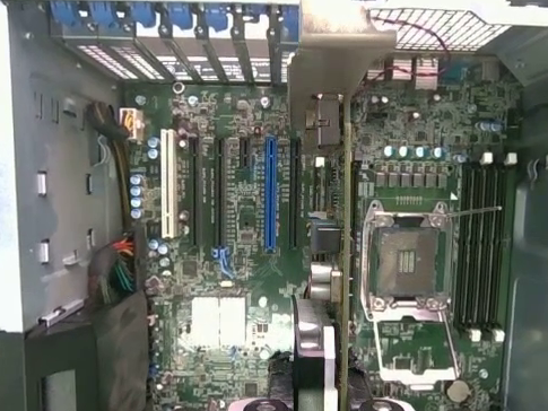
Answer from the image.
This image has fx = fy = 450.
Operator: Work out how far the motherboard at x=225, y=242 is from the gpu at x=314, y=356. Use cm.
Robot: 25.1 cm
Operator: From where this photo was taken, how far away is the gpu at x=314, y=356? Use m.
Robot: 0.123 m
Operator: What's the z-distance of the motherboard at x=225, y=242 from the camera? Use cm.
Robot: 36.9 cm
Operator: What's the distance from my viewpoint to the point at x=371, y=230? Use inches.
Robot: 14.4 in
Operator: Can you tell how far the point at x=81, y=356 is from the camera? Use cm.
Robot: 25.1 cm
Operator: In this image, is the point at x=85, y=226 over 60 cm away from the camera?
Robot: no
